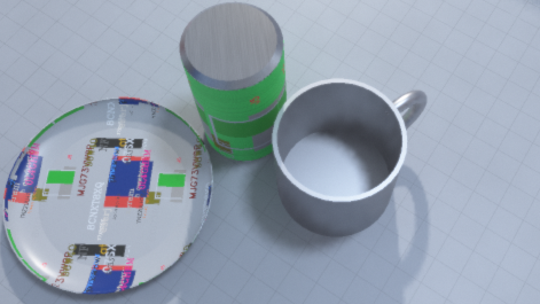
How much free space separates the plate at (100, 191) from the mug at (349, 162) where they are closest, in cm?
4.7
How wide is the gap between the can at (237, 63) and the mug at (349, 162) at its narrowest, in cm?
0.6
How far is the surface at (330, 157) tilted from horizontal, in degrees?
0
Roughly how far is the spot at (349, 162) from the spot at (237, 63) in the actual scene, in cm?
14.1
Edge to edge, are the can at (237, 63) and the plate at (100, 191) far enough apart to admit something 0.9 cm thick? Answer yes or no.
no
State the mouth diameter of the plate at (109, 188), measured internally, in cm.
15.0
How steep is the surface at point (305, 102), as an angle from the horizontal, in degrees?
90
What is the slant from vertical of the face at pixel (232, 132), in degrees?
0
